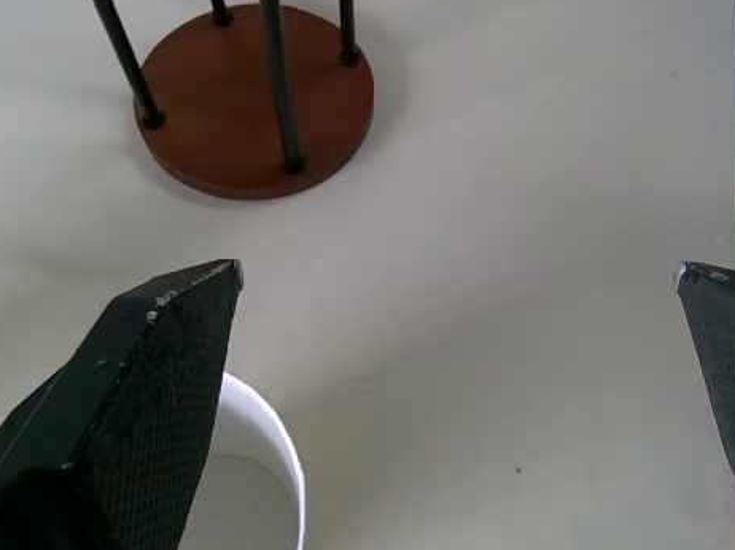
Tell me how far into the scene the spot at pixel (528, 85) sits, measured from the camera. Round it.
around 28 cm
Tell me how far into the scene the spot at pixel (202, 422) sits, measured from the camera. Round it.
around 9 cm
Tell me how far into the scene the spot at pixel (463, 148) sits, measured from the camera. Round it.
around 27 cm
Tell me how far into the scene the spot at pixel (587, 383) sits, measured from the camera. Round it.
around 23 cm
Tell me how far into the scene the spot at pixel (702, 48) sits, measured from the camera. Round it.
around 30 cm
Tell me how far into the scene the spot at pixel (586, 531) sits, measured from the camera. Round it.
around 22 cm
